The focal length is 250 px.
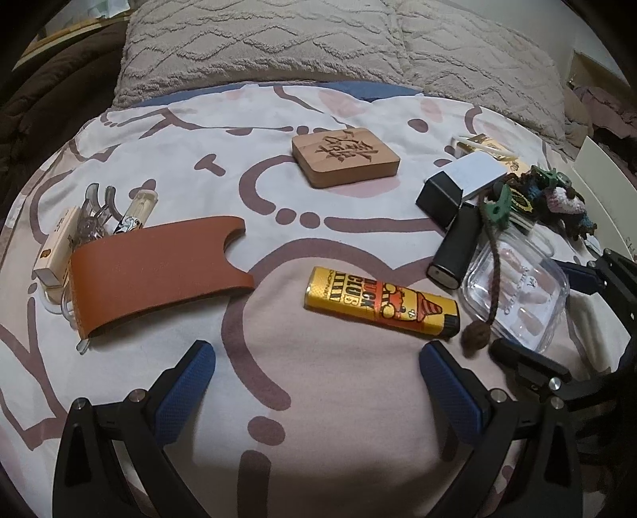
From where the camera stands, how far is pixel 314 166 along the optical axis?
0.525ft

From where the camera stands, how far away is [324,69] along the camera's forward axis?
0.34 metres

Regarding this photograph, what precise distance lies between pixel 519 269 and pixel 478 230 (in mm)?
42

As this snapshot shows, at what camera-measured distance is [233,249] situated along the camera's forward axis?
0.13 metres

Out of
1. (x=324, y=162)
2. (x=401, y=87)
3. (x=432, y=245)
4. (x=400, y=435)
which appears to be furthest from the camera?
(x=401, y=87)

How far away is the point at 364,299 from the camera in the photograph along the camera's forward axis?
108 millimetres

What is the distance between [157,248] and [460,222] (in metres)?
0.18

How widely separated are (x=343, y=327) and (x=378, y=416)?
0.04 metres

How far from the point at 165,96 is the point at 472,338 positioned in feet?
1.61

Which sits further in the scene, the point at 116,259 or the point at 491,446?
the point at 116,259

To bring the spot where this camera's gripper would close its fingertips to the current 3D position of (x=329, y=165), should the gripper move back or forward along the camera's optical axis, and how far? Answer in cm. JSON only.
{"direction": "forward", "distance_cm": 3.1}

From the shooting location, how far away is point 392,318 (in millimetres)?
105

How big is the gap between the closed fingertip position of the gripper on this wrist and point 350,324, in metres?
0.03

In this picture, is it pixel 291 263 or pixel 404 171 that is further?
pixel 404 171

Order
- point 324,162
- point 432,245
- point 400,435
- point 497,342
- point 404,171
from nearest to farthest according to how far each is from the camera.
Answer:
point 400,435 → point 497,342 → point 432,245 → point 324,162 → point 404,171

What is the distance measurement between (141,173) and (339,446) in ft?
0.80

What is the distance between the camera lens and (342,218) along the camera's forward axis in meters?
0.14

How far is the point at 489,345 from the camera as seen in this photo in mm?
103

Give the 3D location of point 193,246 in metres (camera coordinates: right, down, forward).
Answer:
(-0.062, -0.014, 0.112)

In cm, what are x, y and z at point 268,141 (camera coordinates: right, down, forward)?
(-4.2, -11.7, 19.1)

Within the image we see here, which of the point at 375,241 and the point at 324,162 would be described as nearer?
the point at 375,241

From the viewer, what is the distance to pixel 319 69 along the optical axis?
34.4cm

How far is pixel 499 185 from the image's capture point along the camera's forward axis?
152 millimetres

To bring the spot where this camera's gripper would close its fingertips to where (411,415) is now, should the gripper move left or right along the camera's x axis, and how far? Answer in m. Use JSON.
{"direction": "right", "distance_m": 0.040}

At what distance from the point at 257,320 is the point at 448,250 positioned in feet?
0.36

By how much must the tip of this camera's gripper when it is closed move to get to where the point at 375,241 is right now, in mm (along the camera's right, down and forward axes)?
(34, -53, 5)

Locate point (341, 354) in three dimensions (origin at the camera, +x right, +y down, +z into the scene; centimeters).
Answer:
(1.1, 3.4, 9.9)
